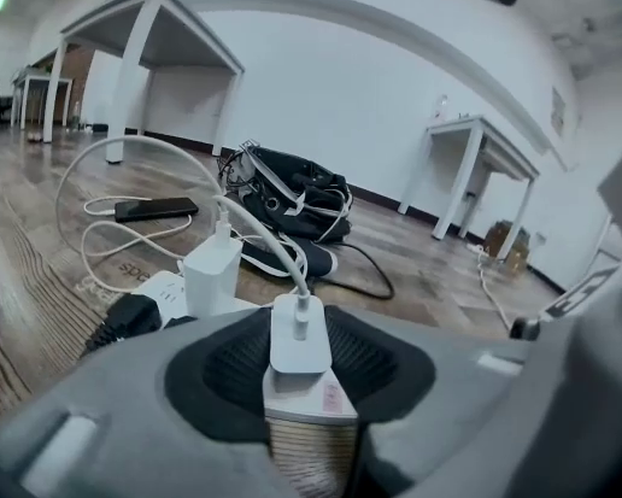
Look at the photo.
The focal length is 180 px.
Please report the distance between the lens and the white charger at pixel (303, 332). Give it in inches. About 3.9 in
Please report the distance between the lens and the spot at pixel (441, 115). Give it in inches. About 42.1 in
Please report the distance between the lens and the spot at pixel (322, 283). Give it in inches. About 11.7 in
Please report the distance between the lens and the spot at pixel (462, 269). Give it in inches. About 24.8 in
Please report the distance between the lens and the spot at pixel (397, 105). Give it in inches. About 42.7 in
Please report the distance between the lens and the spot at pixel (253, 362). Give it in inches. About 3.3 in
